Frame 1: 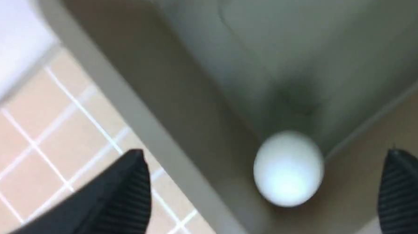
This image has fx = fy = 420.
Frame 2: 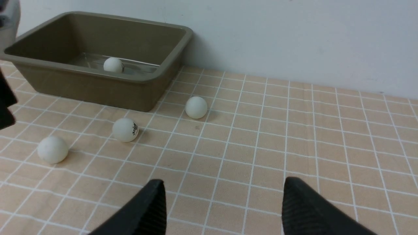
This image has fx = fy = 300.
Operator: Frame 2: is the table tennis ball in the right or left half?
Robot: left
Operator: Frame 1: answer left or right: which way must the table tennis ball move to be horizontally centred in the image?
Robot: left
